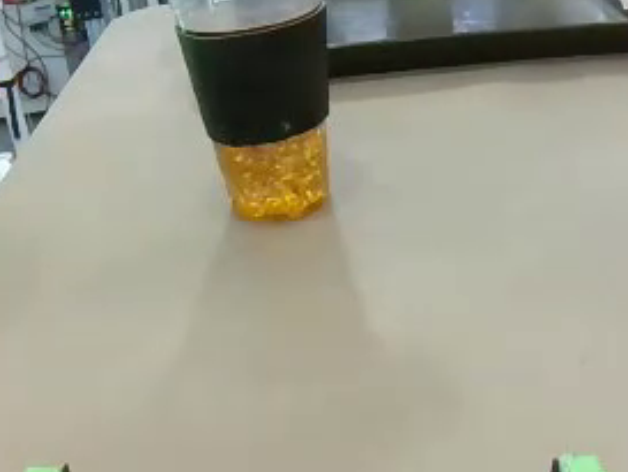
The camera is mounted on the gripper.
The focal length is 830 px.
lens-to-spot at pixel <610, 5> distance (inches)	28.3
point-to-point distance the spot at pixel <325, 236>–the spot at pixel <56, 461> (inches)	7.3
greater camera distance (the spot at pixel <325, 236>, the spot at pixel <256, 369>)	spot at pixel <325, 236>
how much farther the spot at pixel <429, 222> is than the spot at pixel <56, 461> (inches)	4.9
